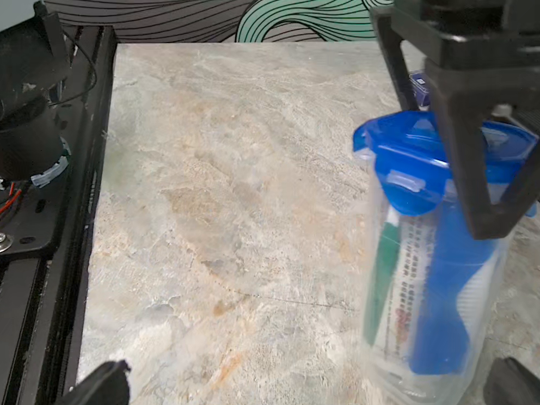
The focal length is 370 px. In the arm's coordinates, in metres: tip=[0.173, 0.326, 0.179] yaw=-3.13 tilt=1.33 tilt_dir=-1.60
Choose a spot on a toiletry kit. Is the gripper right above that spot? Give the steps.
Toiletry kit: pixel (407, 294)
Where the gripper would land: below the image
Error right in the image ≈ 0.060 m
Error up in the image ≈ 0.061 m
Image right, in the arm's axes = (cos(yaw), sin(yaw)) = (cos(-3.13), sin(-3.13)) = (-1.000, -0.012)
Image up, in the arm's axes = (-sin(yaw), cos(yaw)) = (0.012, -1.000)
Move = error right × image right + error up × image up = 0.060 × (-1.000, -0.012) + 0.061 × (0.012, -1.000) = (-0.059, -0.062) m
Target = tip + move = (0.173, 0.326) + (-0.059, -0.062) = (0.114, 0.264) m
Distance to move = √((-0.059)² + (-0.062)²) = 0.086 m
Lined up (within 0.02 m)? 0.086 ≥ 0.02, so no
